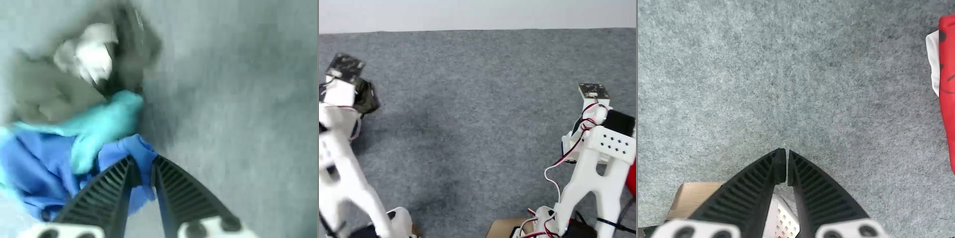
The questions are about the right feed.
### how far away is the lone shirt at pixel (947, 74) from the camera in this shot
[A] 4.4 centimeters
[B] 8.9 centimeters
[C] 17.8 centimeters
[C] 17.8 centimeters

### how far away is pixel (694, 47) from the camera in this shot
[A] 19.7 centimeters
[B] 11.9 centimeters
[A] 19.7 centimeters

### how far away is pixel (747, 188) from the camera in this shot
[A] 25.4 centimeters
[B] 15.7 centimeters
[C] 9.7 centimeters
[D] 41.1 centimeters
[C] 9.7 centimeters

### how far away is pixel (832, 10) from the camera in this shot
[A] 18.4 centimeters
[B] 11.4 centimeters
[A] 18.4 centimeters

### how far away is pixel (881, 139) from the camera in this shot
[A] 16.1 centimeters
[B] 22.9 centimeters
[B] 22.9 centimeters

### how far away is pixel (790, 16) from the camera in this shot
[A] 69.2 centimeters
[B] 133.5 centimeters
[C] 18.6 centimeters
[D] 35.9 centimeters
[C] 18.6 centimeters

